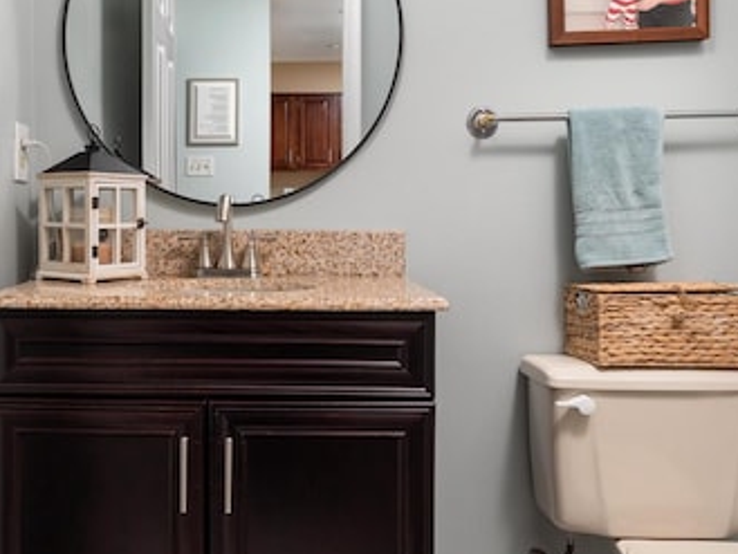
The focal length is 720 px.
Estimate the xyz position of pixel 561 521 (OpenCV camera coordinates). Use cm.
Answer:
(39, 51, 164)

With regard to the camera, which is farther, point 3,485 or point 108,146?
point 108,146

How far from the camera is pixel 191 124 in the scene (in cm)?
168

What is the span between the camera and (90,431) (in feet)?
4.04

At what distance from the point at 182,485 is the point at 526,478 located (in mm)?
908

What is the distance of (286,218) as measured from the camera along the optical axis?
5.68ft

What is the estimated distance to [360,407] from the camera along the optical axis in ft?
4.25

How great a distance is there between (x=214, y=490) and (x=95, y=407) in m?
0.26

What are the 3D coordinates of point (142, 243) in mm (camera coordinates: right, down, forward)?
(-501, -74, 1527)

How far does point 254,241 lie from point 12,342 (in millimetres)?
634

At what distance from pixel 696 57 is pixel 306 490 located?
1.36 metres

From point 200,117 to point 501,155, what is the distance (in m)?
0.73

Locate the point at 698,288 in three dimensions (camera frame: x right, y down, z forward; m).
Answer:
(0.69, 0.02, 1.69)

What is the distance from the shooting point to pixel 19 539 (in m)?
1.22

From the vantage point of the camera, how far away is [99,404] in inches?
48.4

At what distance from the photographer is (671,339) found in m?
1.66

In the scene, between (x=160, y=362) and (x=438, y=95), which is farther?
(x=438, y=95)

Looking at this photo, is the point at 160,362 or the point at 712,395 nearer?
the point at 160,362

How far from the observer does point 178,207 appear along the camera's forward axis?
1704 mm

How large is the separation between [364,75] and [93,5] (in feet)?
2.24

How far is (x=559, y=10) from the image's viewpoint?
1.75 m
